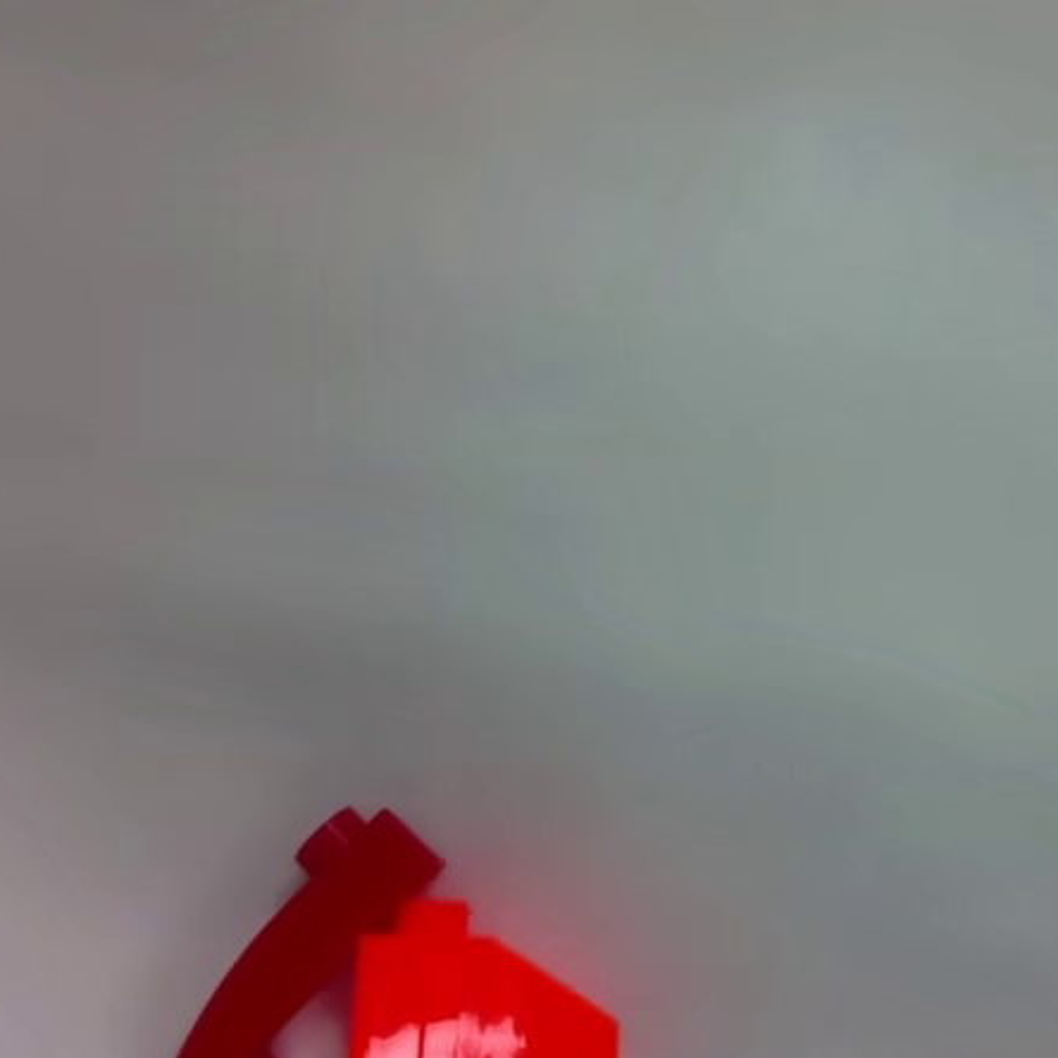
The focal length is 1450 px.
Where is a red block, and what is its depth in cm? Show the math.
Position in the image: (461, 1023)
Edges: (357, 1001), (593, 1004)
Size in pixels = sqrt((593 - 357)^2 + (1004 - 1001)^2) = 236 px
Real size ≈ 2.7 cm
Distance = focal length * real size / size in pixels = 1450 * 2.7 / 236 = 16.6 cm
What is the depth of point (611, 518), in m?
0.20
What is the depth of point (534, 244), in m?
0.21
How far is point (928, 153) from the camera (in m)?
0.22
